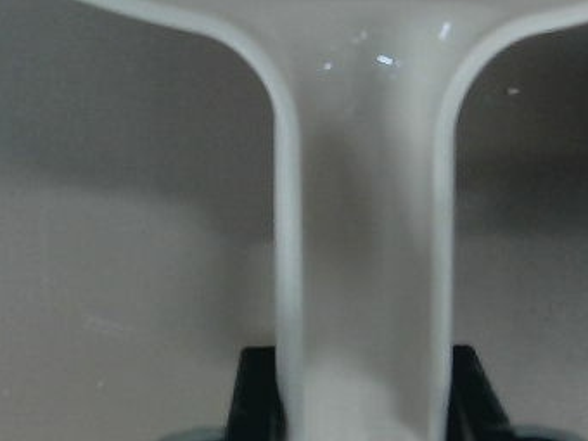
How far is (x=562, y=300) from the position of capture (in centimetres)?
21.9

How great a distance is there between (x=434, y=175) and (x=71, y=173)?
0.104 meters

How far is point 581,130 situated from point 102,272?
0.131 metres

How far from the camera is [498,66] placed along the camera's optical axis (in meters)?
0.197

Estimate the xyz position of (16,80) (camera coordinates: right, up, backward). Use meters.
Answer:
(-0.070, 0.035, -0.202)

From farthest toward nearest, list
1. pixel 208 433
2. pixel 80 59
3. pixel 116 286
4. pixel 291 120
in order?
pixel 116 286, pixel 80 59, pixel 291 120, pixel 208 433

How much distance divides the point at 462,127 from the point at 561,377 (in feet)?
0.259

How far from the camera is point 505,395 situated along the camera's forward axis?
230mm

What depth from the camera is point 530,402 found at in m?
0.231

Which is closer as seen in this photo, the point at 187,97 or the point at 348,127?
the point at 348,127

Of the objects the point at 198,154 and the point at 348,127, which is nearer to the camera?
the point at 348,127

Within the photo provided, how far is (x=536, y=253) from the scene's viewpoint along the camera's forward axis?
0.214 metres

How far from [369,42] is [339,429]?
7.4 centimetres

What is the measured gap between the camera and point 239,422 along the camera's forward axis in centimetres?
12.4

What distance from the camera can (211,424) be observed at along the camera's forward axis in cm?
23.6

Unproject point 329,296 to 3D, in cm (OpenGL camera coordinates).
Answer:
(0.7, -1.5, -15.5)

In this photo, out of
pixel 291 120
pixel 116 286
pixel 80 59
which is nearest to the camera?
pixel 291 120

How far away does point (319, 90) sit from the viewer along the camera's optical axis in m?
0.154

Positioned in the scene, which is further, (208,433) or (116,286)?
(116,286)

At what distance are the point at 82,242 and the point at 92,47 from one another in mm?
53

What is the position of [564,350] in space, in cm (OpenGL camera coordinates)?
(7.5, -3.6, -22.4)

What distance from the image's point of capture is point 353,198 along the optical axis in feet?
0.509

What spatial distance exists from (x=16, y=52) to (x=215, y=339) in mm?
92
